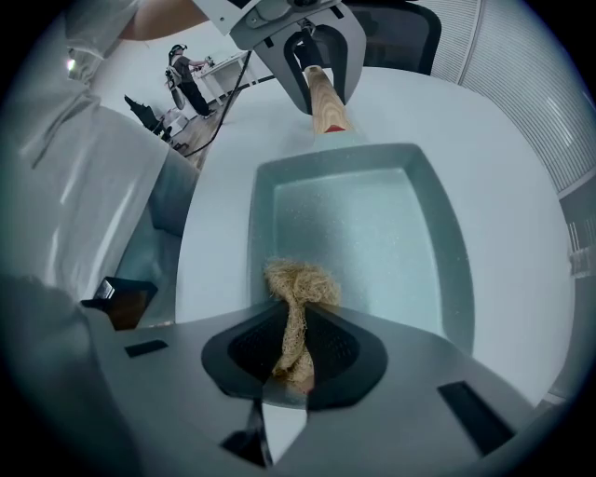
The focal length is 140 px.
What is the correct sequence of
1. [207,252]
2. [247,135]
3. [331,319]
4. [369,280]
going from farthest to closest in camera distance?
[247,135]
[207,252]
[369,280]
[331,319]

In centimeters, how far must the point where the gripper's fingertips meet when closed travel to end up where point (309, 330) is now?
2.6

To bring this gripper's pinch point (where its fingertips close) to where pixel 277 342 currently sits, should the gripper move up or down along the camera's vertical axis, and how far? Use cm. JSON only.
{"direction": "down", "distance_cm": 2.1}

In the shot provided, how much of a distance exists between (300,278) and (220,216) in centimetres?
12.6

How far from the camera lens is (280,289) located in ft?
0.362

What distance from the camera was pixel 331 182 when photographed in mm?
136

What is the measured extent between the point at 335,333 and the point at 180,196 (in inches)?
13.72

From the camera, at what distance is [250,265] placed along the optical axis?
0.095m

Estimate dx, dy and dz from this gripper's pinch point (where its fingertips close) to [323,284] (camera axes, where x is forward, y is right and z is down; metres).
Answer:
(0.003, 0.026, -0.013)

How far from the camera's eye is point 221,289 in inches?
5.19

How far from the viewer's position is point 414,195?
0.374 feet

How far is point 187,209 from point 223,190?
0.538 feet

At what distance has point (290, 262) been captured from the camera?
0.394 feet

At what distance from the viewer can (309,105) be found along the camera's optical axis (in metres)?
0.127

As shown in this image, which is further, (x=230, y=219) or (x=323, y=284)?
(x=230, y=219)

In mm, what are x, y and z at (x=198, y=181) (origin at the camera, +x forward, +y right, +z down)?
(196, -168, -90)

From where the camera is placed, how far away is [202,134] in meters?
1.803

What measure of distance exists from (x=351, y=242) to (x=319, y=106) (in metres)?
0.138

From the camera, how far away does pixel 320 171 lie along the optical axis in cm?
13.1

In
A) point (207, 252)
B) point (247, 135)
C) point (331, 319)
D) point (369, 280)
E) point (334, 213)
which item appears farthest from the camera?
point (247, 135)

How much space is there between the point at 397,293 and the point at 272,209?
0.445ft

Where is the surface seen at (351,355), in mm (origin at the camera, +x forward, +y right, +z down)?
(51, 24, 55)

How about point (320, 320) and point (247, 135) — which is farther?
point (247, 135)

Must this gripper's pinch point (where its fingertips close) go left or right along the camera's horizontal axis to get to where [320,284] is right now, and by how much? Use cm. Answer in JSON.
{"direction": "right", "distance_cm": 2.4}

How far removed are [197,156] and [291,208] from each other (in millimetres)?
2357

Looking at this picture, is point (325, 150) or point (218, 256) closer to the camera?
point (325, 150)

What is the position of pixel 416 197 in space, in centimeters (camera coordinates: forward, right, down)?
(11.3, 11.5, -3.8)
